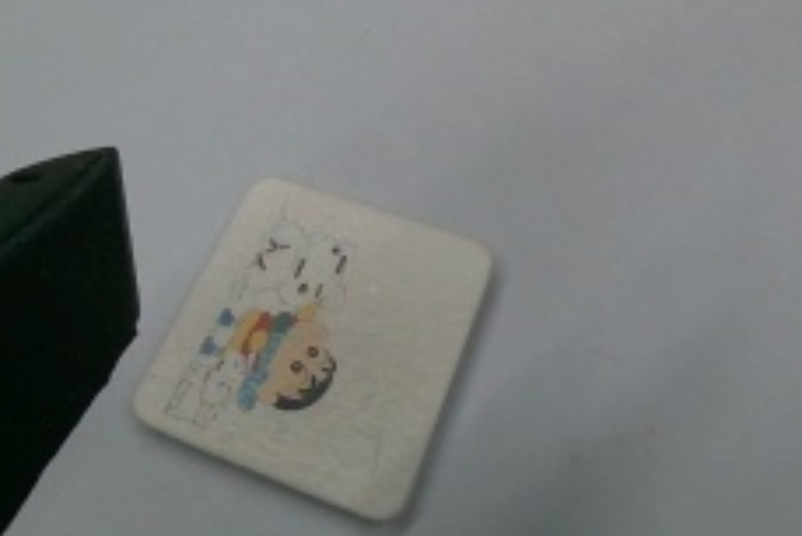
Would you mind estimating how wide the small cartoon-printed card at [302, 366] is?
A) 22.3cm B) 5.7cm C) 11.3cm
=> B
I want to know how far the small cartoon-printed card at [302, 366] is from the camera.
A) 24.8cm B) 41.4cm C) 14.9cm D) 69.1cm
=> C
